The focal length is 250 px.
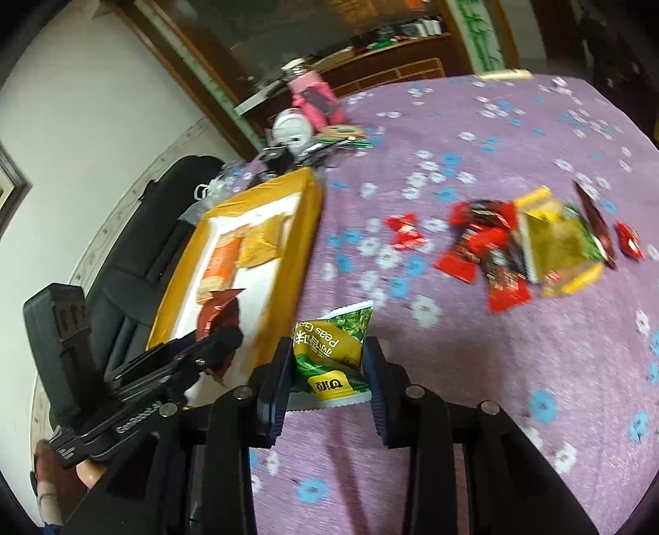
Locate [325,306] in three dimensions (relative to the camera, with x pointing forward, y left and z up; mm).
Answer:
(235, 3, -27)

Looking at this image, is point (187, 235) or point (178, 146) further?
point (178, 146)

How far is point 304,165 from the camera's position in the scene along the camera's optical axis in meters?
0.409

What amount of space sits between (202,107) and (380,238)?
1.672 meters

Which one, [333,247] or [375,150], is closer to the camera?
[333,247]

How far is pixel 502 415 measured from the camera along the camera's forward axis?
0.059 m

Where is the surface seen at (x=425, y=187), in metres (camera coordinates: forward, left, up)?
(0.260, -0.109, 0.102)

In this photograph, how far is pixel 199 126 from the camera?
1.424m

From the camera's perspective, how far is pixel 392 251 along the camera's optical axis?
0.233 meters

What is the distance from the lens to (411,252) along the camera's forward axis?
224 mm

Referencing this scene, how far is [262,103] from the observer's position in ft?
3.699

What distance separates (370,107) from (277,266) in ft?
1.527

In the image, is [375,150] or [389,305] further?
[375,150]

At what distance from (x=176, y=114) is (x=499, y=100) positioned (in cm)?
185.4

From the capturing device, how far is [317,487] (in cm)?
13.7

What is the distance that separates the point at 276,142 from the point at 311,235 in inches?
10.83

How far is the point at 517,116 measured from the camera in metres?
0.253

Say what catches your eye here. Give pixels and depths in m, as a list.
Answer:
- purple counter (494, 391): 0.127 m
- green pea pack (334, 354): 0.112 m
